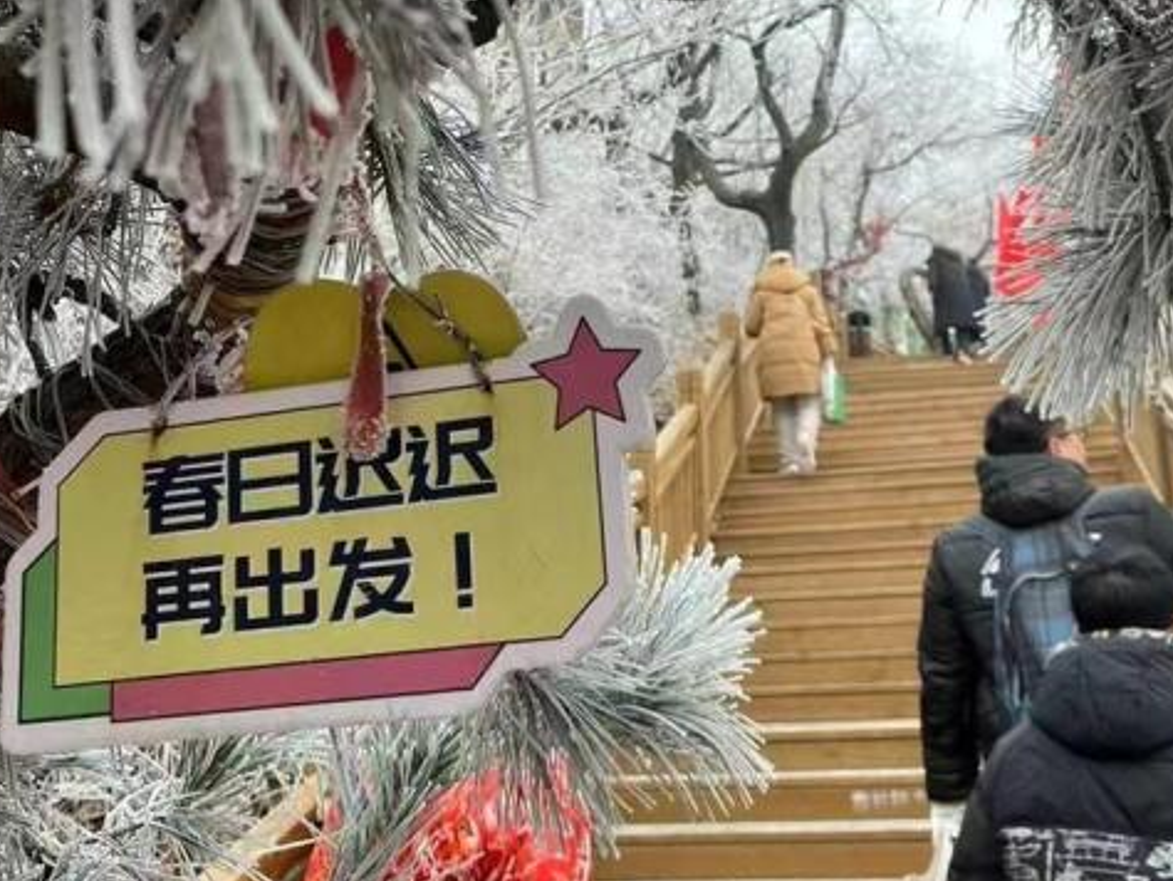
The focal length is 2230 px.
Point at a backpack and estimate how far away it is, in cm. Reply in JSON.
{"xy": [1033, 607], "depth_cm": 404.8}
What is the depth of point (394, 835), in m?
2.78
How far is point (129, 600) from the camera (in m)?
1.94
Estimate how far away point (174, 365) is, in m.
2.05
